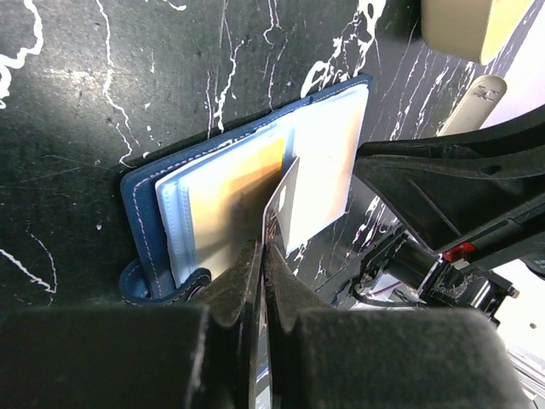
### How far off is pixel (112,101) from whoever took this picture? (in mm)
96

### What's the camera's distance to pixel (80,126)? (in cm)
9.3

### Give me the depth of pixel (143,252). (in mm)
125

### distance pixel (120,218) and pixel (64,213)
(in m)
0.019

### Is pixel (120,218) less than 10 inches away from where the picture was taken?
Yep

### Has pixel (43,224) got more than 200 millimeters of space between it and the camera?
Nope

